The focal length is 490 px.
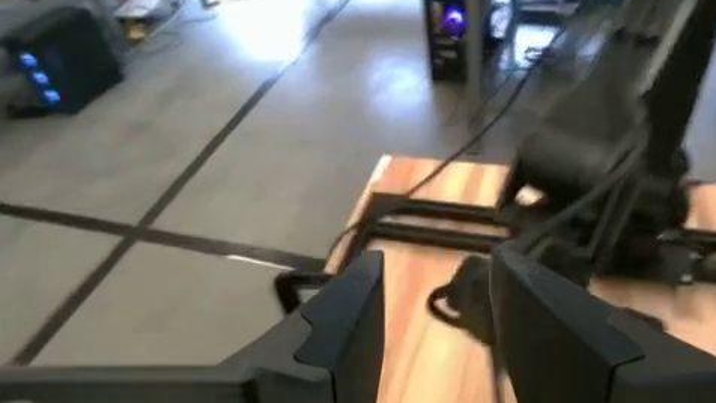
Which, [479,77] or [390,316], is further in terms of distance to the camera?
[479,77]

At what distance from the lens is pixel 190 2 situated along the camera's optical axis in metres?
4.326

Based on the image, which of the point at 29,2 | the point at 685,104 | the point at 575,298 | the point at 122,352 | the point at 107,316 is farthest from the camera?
the point at 29,2

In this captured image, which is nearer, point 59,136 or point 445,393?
point 445,393

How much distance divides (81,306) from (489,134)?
1801 mm

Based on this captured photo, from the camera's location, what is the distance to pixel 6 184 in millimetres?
2663

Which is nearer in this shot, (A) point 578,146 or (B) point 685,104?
(A) point 578,146

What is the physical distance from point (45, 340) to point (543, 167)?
2015 mm

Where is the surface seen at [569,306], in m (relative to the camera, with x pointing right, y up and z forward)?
(0.033, -0.016, 0.074)

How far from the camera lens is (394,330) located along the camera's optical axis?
0.612m

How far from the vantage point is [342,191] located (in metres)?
2.129

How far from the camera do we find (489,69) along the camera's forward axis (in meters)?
2.410

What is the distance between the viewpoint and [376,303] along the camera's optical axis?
0.284 feet

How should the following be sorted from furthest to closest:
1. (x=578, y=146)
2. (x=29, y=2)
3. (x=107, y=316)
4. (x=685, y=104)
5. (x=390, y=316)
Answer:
1. (x=29, y=2)
2. (x=107, y=316)
3. (x=390, y=316)
4. (x=685, y=104)
5. (x=578, y=146)

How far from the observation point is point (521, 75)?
2.374m

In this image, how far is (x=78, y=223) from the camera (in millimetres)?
2310

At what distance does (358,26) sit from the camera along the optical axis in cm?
336.4

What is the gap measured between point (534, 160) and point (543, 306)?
26.4 centimetres

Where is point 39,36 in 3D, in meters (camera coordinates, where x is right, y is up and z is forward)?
(-1.821, 0.948, 2.868)

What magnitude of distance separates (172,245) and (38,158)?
1.320 metres

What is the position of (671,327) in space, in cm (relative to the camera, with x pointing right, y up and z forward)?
(36.3, -14.6, 54.1)

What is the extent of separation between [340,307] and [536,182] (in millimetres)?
282

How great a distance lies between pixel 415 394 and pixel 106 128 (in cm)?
291.3
